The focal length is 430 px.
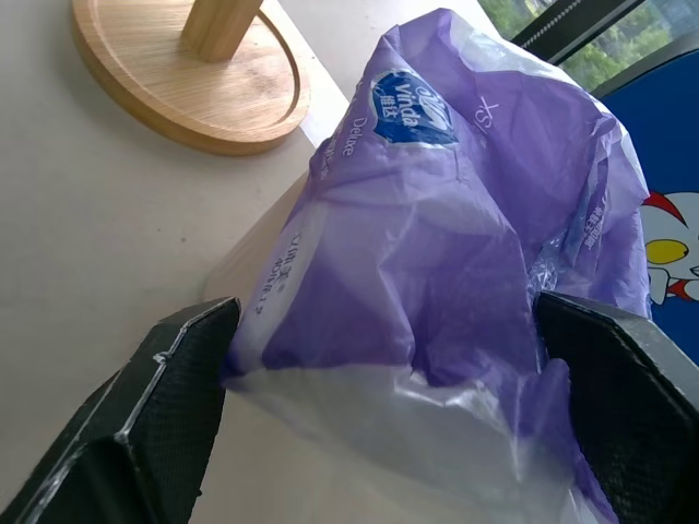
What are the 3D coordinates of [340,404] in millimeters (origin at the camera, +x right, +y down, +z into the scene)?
(-1, 25, 75)

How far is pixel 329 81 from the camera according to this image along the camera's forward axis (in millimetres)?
290

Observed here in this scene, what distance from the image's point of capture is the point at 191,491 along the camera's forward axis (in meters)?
0.07

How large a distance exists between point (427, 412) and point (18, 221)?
0.524 ft

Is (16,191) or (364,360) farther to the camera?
(16,191)

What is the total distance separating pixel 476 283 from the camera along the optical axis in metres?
0.09

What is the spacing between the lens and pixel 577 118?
115 mm

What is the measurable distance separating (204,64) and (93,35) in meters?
0.05

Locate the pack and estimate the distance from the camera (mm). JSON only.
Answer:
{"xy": [459, 250], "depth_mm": 84}

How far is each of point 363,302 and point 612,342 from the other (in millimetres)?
42

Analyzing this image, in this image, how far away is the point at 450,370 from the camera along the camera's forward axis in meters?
0.08

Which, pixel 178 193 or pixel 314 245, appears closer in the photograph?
pixel 314 245

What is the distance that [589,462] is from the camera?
0.08 m

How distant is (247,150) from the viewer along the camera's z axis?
0.727 feet

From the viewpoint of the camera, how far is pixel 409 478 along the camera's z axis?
0.247 feet

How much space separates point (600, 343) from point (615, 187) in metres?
0.06

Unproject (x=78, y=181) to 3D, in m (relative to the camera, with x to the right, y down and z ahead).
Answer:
(-0.106, -0.032, 0.171)

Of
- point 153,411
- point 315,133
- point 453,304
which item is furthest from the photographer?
point 315,133
